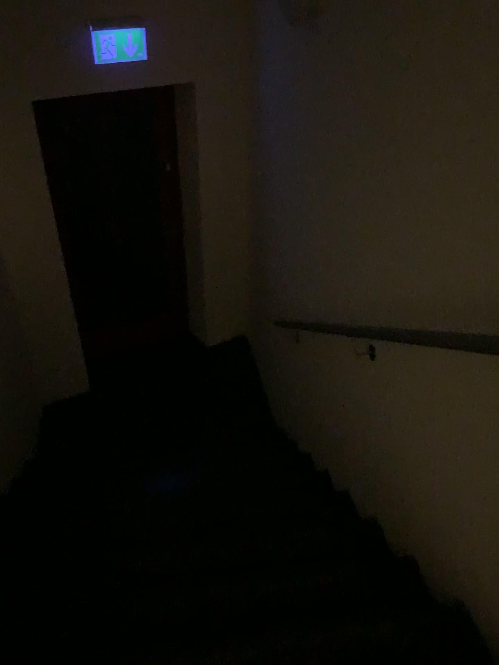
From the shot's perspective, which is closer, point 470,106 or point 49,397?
point 470,106

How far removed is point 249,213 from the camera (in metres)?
3.96

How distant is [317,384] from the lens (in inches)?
109

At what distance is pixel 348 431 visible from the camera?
237 centimetres

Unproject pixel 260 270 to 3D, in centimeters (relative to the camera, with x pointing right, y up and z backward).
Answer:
(8, 39, -394)

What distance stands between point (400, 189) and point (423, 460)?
2.68 ft

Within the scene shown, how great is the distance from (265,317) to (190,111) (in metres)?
1.49

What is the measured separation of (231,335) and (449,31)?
367 centimetres

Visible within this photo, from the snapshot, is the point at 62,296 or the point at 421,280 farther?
the point at 62,296

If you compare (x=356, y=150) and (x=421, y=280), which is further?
(x=356, y=150)

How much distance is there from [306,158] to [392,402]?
124 centimetres

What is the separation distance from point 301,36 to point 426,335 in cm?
155

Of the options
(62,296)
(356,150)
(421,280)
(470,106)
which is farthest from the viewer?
(62,296)

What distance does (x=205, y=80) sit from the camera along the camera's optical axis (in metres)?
3.58

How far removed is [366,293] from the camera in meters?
2.02

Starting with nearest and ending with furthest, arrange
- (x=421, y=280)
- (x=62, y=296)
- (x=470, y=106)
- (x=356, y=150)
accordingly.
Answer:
1. (x=470, y=106)
2. (x=421, y=280)
3. (x=356, y=150)
4. (x=62, y=296)

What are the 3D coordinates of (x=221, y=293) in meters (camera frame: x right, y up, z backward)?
(-0.23, 0.26, -4.55)

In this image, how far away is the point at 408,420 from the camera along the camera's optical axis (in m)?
1.77

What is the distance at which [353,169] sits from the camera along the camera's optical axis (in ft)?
6.56

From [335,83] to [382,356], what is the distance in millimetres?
1027

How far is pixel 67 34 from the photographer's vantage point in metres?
2.99

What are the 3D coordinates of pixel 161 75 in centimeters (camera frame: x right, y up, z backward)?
(-53, 153, -338)

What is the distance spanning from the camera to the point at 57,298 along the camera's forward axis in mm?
3729
